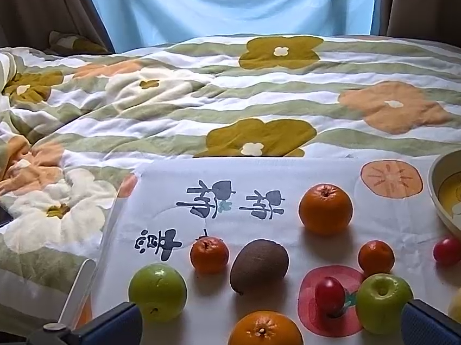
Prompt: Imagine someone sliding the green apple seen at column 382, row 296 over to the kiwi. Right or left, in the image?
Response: left

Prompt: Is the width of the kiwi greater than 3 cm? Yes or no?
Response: yes

